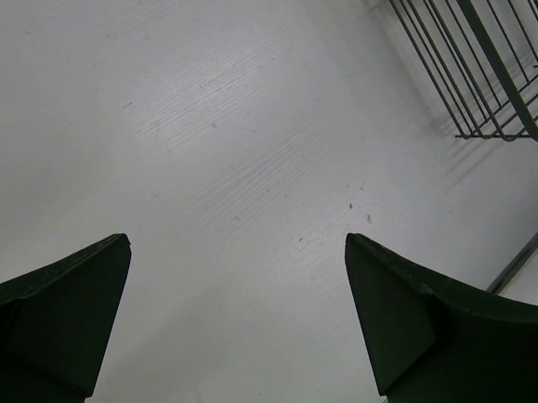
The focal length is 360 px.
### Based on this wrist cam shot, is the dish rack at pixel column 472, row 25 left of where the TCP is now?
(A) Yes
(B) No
(B)

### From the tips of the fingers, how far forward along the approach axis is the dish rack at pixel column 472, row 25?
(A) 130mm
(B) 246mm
(B)

